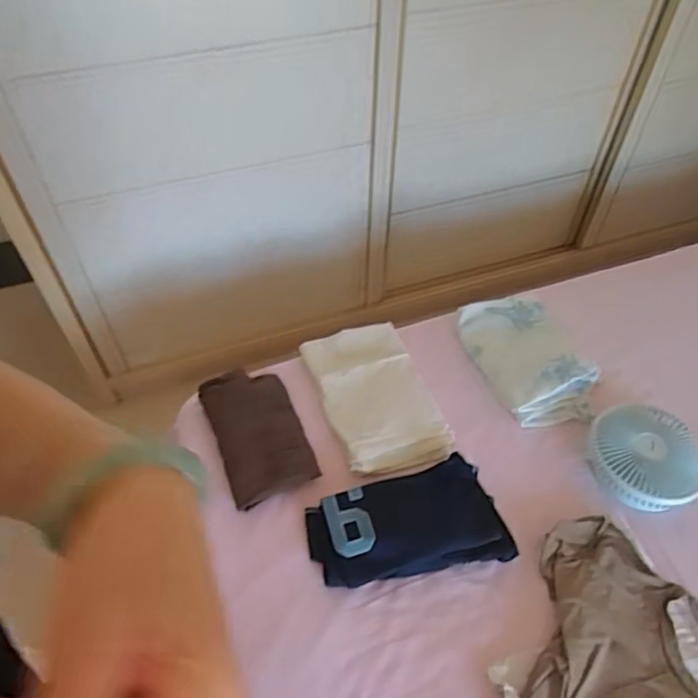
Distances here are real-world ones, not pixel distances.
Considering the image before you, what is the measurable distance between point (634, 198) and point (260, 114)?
124.5cm

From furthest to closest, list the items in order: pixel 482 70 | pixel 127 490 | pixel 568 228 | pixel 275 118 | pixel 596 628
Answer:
pixel 568 228
pixel 482 70
pixel 275 118
pixel 596 628
pixel 127 490

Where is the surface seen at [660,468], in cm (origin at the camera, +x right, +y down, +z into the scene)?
(49.5, 18.9, 94.3)

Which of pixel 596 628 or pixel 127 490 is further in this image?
pixel 596 628

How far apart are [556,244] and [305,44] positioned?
1069mm

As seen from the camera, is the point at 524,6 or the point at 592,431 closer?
the point at 592,431

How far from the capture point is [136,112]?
1123 millimetres

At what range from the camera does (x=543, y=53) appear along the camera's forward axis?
140.7 cm

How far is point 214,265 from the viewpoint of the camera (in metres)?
1.39

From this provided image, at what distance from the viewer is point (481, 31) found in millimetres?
1293

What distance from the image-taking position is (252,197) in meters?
1.34

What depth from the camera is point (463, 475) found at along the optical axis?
0.93 m

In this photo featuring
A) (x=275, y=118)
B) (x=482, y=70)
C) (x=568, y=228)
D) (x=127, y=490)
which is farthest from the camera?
(x=568, y=228)

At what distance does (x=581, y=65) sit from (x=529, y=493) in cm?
111.5

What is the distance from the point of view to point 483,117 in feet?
4.80

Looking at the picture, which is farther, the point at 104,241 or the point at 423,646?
the point at 104,241

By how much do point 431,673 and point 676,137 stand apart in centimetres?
166.0

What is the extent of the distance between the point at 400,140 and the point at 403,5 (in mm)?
305

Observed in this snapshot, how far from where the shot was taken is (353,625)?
83.7cm

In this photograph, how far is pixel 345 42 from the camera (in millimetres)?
1177

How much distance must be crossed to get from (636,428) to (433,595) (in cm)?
44.1

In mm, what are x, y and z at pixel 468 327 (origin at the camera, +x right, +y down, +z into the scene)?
(239, -43, 1188)

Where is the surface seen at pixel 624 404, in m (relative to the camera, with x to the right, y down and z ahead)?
(0.483, 0.098, 1.041)
